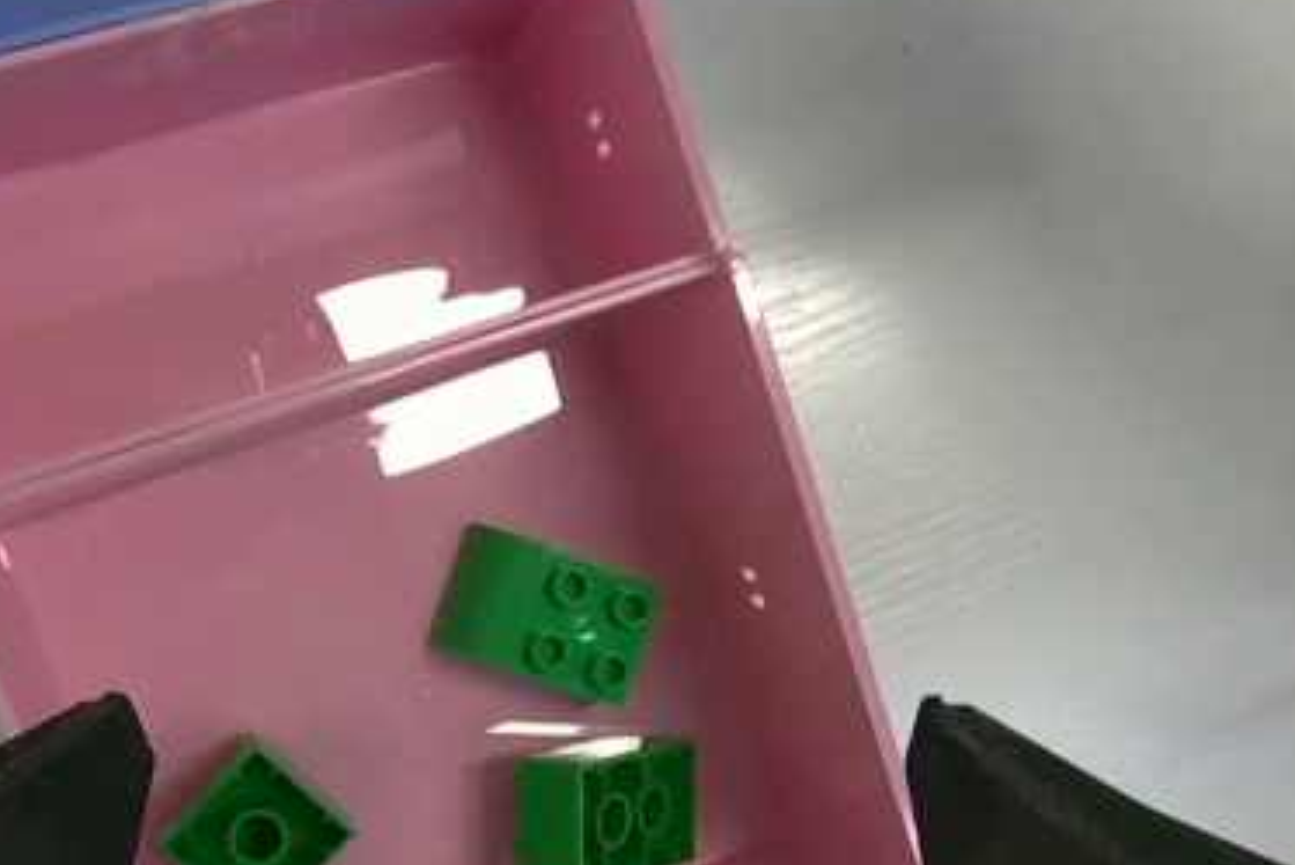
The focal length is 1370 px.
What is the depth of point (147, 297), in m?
0.315
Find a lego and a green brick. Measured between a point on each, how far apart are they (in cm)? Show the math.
Lego: at (258, 842), depth ~ 31.2 cm
Green brick: at (536, 613), depth ~ 32.3 cm
Difference across the image ~ 8.2 cm
Depth difference = 32.3 - 31.2 = 1.1 cm
Distance = sqrt(difference across the image**2 + depth difference**2) = sqrt(8.2**2 + 1.1**2) = 8.3 cm
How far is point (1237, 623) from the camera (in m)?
0.403
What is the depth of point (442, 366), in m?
0.292
